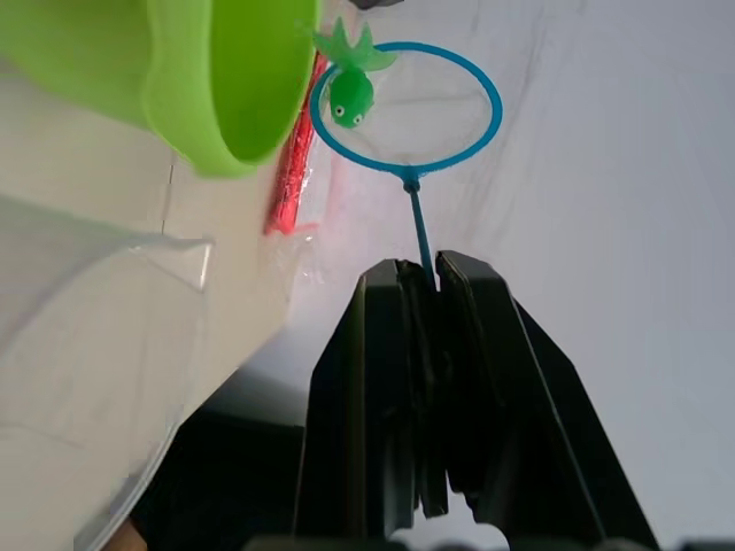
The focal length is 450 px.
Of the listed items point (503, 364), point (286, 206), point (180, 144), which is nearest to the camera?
point (503, 364)

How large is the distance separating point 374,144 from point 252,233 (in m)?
0.334

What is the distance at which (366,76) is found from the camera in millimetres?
180

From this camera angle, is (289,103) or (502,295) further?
(289,103)

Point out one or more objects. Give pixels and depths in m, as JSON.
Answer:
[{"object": "green fish", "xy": [350, 94], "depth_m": 0.169}]

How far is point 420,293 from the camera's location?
3.02 inches

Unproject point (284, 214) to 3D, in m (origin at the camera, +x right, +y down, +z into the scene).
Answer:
(-0.100, -0.070, 0.544)

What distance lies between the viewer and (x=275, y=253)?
0.570m

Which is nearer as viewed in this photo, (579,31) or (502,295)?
(502,295)

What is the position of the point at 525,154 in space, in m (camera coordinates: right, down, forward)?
(0.226, -0.168, 0.642)

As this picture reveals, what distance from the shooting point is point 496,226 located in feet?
2.193

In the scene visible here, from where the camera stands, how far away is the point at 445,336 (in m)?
0.069

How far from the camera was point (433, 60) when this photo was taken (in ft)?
0.624

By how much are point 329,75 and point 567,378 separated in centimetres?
14.6

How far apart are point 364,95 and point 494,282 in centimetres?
11.9

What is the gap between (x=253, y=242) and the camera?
49.1cm

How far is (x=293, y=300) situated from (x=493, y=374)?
0.679m

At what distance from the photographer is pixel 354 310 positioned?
0.074 m
